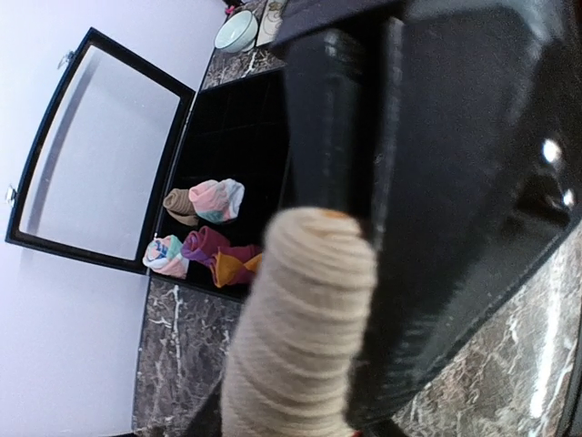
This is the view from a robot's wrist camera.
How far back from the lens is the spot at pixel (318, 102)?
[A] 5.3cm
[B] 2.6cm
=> A
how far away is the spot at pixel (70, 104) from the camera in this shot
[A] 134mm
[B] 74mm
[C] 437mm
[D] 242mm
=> C
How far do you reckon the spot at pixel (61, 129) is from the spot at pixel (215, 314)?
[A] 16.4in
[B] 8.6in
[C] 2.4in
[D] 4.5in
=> A
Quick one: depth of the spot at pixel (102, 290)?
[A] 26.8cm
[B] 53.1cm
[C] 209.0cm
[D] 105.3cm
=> B
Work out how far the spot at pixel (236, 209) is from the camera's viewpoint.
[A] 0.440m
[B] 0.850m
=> A
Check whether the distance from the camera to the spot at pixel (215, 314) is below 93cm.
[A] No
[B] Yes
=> B
